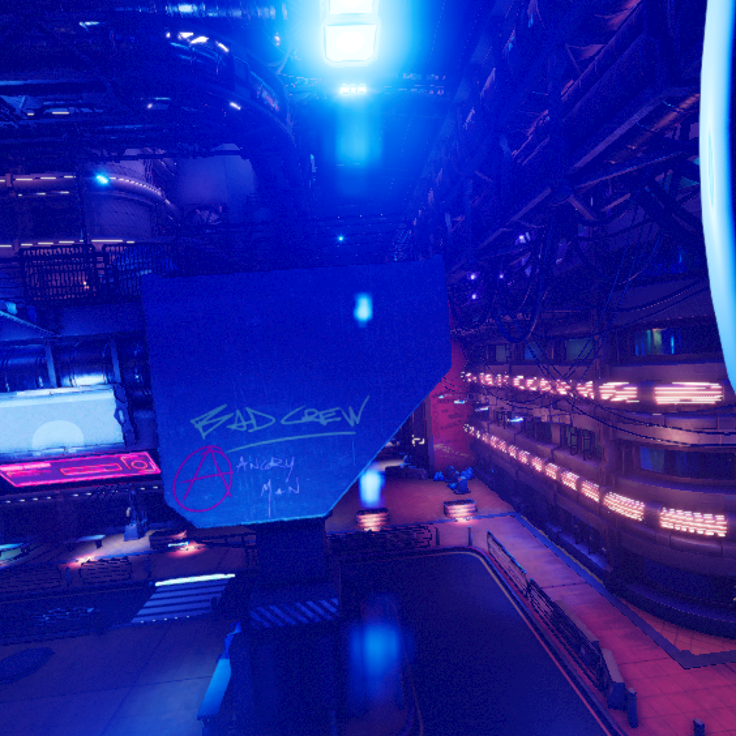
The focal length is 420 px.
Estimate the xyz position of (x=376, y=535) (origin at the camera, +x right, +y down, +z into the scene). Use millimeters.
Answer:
(491, 9971, 24281)

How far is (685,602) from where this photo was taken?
1588 cm

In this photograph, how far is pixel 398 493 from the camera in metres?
34.1

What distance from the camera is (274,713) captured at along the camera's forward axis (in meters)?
12.7

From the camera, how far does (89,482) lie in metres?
11.1

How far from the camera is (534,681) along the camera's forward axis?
13.8 meters

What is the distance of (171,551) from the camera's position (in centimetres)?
2626

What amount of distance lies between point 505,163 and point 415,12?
13.6 ft

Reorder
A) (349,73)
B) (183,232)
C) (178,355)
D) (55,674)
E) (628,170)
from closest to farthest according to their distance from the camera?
(628,170), (178,355), (349,73), (55,674), (183,232)

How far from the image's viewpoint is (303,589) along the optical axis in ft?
43.7

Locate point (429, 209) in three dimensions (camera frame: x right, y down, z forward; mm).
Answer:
(2596, -6609, 17859)

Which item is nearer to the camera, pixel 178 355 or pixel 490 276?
pixel 178 355

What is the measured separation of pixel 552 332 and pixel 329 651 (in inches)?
711

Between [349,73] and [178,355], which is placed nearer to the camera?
[178,355]

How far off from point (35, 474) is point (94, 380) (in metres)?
3.04

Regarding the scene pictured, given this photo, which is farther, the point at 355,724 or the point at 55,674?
the point at 55,674

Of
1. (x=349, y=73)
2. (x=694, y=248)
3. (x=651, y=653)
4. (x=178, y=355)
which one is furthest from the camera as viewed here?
(x=651, y=653)

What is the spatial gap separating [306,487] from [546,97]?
1065 centimetres

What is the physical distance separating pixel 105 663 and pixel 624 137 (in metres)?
23.1

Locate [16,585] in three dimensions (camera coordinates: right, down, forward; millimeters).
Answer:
(-20170, 12506, 23346)

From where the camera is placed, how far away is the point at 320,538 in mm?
13452

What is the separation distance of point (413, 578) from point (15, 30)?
26785mm

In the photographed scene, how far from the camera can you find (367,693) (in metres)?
13.6
